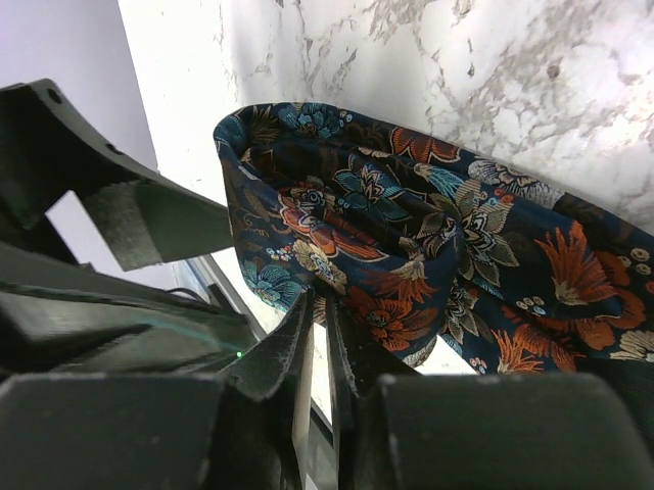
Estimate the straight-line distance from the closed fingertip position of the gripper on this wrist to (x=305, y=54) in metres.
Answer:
0.101

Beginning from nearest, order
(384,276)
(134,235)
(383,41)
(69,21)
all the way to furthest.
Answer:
(384,276)
(383,41)
(134,235)
(69,21)

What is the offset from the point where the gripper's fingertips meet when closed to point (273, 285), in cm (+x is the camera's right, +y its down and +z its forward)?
(-1.8, -0.6, 0.3)

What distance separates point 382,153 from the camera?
0.441 feet

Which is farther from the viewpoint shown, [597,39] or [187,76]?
[187,76]

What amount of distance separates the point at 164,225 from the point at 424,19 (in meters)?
0.155

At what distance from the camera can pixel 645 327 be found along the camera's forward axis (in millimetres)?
88

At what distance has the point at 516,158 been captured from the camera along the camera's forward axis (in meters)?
0.105

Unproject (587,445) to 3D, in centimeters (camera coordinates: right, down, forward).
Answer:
(2.0, 1.5, 3.0)

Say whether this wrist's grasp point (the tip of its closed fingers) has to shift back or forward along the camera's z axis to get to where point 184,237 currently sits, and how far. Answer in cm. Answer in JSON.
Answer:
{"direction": "forward", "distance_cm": 6.2}

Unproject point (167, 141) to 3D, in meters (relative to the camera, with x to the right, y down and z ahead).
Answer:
(-0.164, -0.109, 0.412)

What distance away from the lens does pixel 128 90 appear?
48.4cm

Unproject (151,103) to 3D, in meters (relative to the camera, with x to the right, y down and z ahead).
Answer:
(-0.178, -0.147, 0.408)

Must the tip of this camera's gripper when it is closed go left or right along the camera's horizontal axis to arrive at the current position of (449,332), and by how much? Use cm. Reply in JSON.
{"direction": "right", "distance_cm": 4.3}

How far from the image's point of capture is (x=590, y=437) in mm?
31

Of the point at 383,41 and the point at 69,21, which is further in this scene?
the point at 69,21

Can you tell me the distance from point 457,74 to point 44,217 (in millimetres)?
174

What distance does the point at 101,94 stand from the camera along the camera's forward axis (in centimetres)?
46.9

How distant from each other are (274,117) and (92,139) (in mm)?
95

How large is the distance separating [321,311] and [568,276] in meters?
0.074

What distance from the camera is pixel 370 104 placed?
14.4 centimetres

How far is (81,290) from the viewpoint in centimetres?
12.0

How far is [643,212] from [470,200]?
3.8cm

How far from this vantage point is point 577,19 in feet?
0.271

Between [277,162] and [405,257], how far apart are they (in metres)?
0.062

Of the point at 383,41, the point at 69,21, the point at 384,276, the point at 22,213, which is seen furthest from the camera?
the point at 69,21
